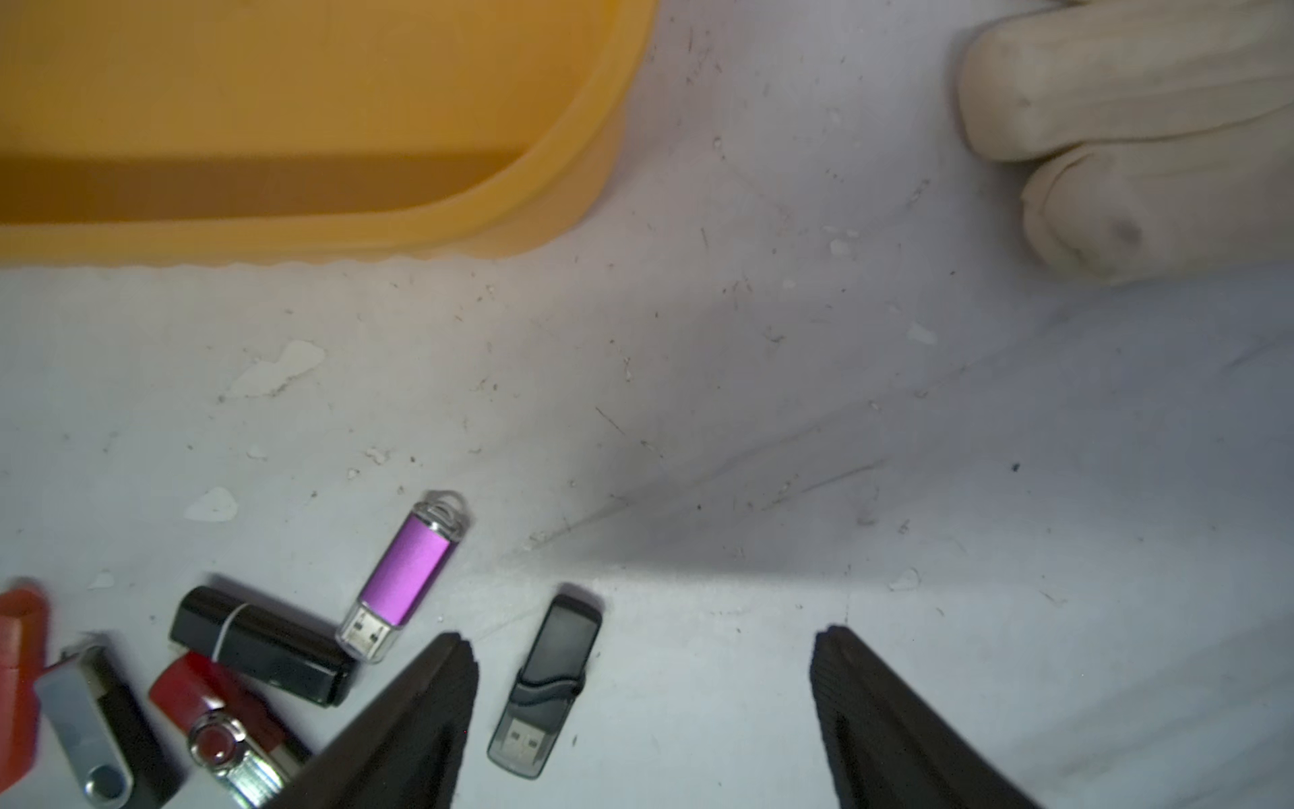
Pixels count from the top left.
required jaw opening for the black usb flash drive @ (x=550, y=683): 0.02 m.
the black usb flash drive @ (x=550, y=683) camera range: 0.14 m.
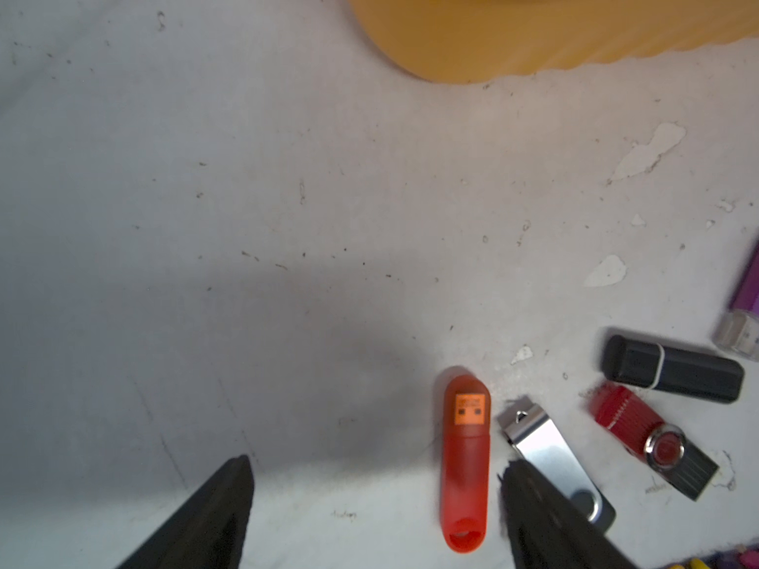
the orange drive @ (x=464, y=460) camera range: 0.12 m.
